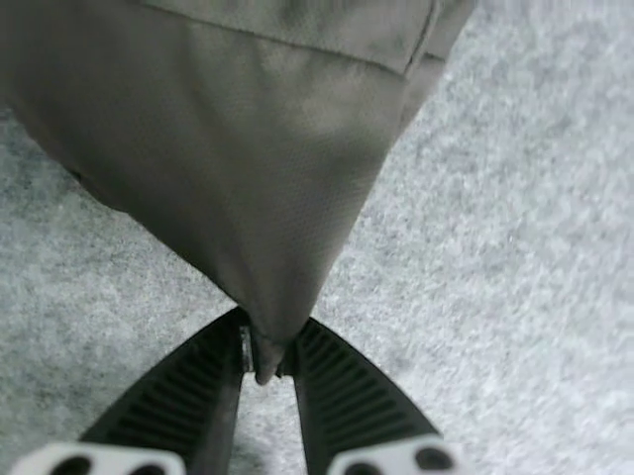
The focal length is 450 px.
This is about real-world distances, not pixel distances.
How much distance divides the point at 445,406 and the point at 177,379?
4.90 inches

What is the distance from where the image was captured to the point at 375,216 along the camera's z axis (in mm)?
165

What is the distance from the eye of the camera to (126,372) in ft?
0.57

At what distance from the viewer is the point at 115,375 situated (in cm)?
17.5

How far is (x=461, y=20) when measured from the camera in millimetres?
149

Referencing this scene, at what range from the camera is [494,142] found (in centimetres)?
16.0

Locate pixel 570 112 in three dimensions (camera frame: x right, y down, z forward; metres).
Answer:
(0.091, -0.042, 0.158)

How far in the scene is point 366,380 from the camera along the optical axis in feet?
0.32

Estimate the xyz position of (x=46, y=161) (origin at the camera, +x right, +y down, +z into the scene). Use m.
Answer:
(-0.093, -0.025, 0.158)

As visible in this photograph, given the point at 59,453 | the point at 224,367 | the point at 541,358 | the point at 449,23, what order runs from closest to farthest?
the point at 59,453
the point at 224,367
the point at 449,23
the point at 541,358

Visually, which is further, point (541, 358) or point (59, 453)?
point (541, 358)

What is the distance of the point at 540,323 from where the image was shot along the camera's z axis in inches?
6.89

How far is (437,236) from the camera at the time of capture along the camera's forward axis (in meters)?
0.17

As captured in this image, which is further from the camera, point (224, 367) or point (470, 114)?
point (470, 114)

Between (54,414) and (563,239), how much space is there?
0.678 feet

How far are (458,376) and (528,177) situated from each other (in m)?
0.08

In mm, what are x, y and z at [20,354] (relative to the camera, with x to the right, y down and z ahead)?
(-111, 47, 173)

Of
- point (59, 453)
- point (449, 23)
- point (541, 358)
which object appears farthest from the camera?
point (541, 358)

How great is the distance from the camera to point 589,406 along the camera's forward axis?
18.3 centimetres

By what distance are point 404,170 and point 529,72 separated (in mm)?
53

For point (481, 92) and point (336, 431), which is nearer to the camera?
point (336, 431)

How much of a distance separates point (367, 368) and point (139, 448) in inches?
1.89

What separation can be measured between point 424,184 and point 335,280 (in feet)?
0.16
